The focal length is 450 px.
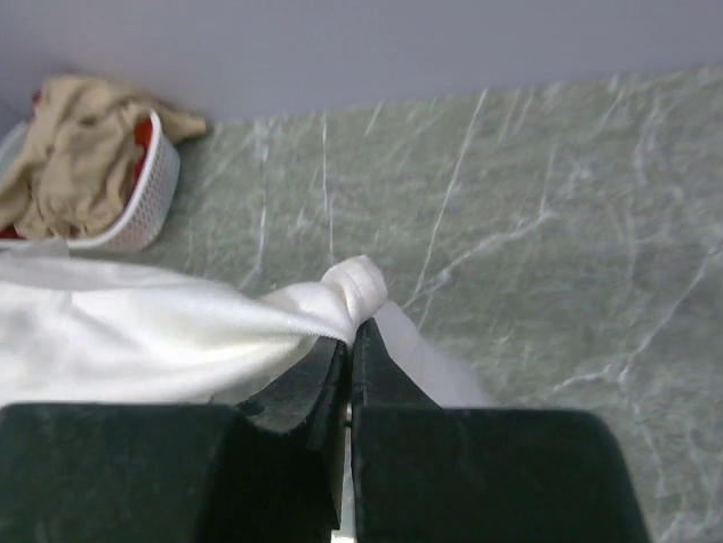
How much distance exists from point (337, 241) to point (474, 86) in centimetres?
28.9

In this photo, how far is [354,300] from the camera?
143 mm

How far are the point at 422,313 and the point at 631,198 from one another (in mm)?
276

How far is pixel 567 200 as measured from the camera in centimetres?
53.0

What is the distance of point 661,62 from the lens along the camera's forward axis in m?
0.540

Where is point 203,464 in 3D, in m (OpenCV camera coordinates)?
(-0.011, 0.014, 0.032)

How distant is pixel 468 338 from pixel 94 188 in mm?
570

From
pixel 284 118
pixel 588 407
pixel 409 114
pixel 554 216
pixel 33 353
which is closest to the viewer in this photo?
pixel 33 353

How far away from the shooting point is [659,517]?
15.88 inches

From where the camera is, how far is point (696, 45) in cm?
51.4

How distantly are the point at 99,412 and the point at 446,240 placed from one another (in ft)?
1.786

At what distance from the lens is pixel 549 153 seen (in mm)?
557

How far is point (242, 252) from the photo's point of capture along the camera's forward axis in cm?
65.6

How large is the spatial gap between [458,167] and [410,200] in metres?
0.077

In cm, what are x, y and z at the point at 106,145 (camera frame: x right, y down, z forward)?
(-36.8, -18.2, 65.0)

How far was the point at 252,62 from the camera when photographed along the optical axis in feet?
2.068

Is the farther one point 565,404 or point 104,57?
point 104,57

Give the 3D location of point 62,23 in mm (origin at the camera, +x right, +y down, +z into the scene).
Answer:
(-405, -335, 607)

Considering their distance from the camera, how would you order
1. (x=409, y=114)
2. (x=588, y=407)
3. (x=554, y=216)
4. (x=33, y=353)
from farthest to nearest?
(x=409, y=114) → (x=554, y=216) → (x=588, y=407) → (x=33, y=353)

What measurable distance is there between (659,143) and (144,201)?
67.9cm

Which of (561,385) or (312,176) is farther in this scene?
(312,176)

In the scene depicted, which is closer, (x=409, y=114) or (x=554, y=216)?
(x=554, y=216)

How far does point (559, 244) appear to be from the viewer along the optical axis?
51.6 centimetres
